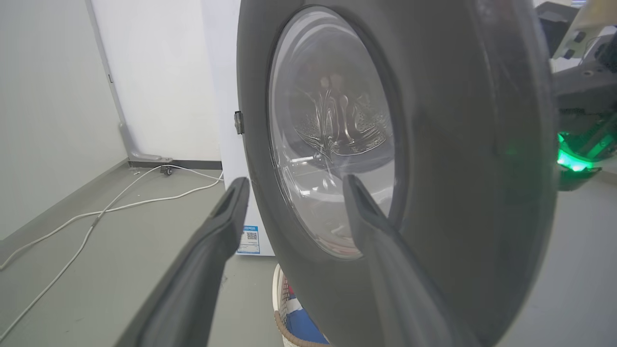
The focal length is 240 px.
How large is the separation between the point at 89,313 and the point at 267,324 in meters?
0.469

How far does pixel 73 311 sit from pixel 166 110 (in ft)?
2.742

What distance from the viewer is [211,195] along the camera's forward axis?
3.435 ft

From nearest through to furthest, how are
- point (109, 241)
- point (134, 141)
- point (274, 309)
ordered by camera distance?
point (274, 309) < point (109, 241) < point (134, 141)

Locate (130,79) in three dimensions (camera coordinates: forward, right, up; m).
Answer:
(1.025, -0.784, 0.395)

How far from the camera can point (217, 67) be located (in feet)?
1.517

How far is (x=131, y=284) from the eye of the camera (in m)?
0.656

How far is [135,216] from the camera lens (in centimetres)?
91.8

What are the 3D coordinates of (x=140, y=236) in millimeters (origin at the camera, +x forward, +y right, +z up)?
(822, -591, -246)

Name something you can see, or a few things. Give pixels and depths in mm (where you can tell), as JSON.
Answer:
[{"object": "white washing machine", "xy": [219, 73], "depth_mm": 467}, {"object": "blue label", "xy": [249, 240], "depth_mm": 681}, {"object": "washing machine door", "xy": [457, 168]}]

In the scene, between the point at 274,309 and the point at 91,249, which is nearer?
the point at 274,309

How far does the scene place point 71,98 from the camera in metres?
0.848

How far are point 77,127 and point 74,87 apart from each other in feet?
0.510

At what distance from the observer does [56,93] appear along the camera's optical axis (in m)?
0.790

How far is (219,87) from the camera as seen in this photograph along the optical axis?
48.0cm

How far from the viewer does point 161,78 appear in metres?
1.025

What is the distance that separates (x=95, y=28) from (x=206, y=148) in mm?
652
